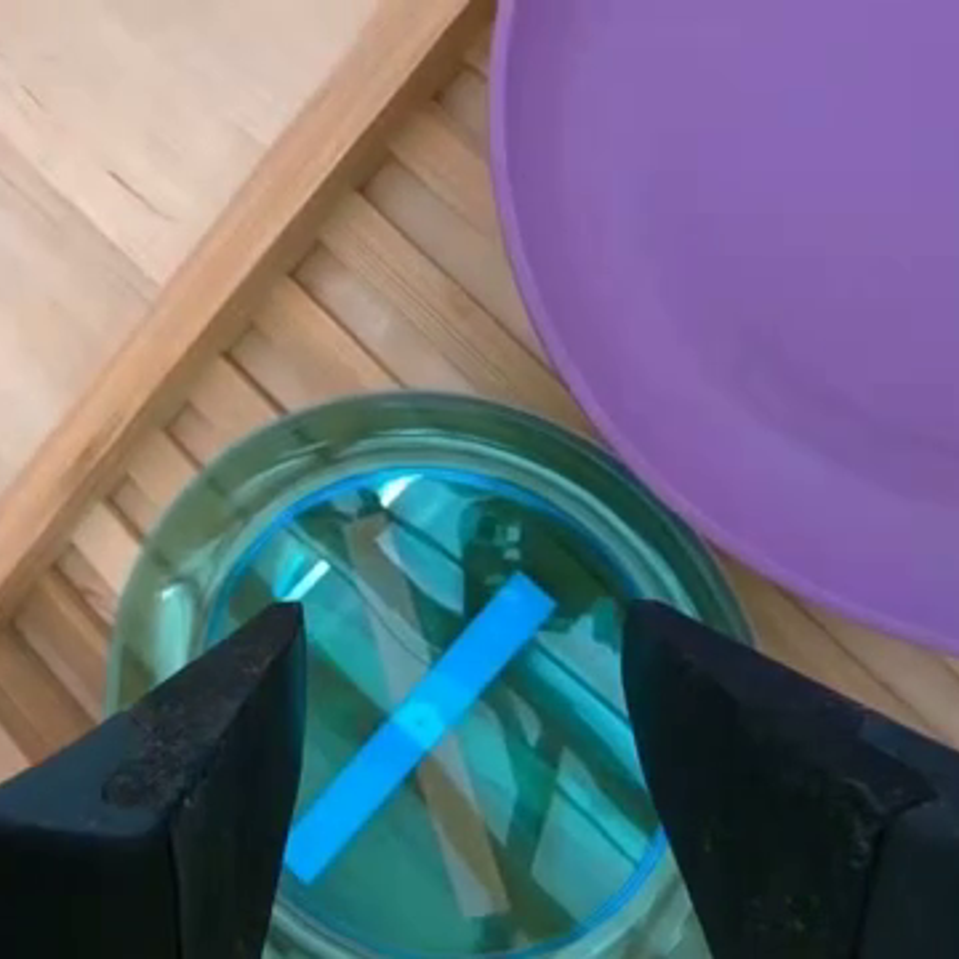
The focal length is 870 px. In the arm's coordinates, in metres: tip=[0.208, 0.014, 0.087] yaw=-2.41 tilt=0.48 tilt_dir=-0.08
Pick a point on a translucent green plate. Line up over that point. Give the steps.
Translucent green plate: at (166, 544)
Where the gripper would land: (570, 566)
Gap right in the picture ≈ -0.099 m
Gap up in the picture ≈ 0.002 m
Picture right, in the arm's axes = (cos(yaw), sin(yaw)) = (cos(-2.41), sin(-2.41)) = (-0.744, -0.668)
Picture up, in the arm's axes = (-sin(yaw), cos(yaw)) = (0.668, -0.744)
Move = gap right × picture right + gap up × picture up = -0.099 × (-0.744, -0.668) + 0.002 × (0.668, -0.744) = (0.075, 0.065) m
Goal = tip + move = (0.208, 0.014) + (0.075, 0.065) = (0.283, 0.079) m
Distance to move = √(0.075² + 0.065²) = 0.099 m
Lined up to begin with (within 0.02 m)? 0.099 ≥ 0.02, so no
